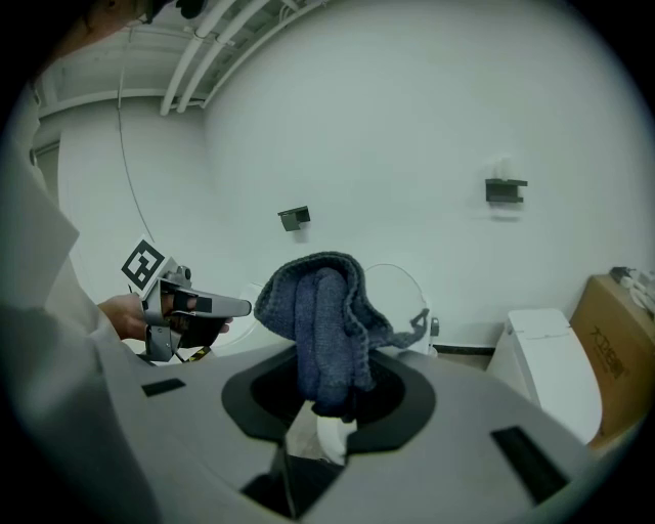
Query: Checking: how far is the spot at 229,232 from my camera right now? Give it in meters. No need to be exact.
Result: 1.46 meters
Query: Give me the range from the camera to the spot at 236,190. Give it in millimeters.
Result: 1188 millimeters
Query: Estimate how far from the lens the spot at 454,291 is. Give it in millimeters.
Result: 712 millimeters
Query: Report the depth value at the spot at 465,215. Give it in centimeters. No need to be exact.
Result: 57 centimeters
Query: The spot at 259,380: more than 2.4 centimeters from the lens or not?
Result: Yep
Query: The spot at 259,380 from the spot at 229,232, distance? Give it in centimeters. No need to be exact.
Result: 178 centimeters
